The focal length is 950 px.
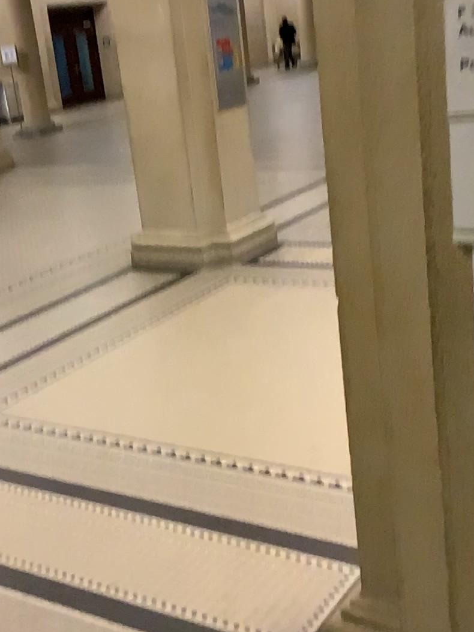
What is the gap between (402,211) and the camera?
2.05 metres

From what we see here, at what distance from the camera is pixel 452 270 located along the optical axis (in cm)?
188

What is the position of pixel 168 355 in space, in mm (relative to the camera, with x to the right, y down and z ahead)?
(-352, 205, 4897)

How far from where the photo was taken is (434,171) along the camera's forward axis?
185 cm

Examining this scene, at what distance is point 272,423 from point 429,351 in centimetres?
226

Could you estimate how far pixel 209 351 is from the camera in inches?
194

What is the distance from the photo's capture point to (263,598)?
3.17 m

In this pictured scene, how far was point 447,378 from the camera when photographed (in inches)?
77.8

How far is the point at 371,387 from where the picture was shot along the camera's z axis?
2.23 meters

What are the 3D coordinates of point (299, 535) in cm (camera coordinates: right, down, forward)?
(21, 76, 334)

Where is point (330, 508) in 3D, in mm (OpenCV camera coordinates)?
(349, 724, 3637)

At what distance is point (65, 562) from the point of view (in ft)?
11.0

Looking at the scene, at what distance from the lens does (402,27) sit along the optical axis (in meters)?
1.90
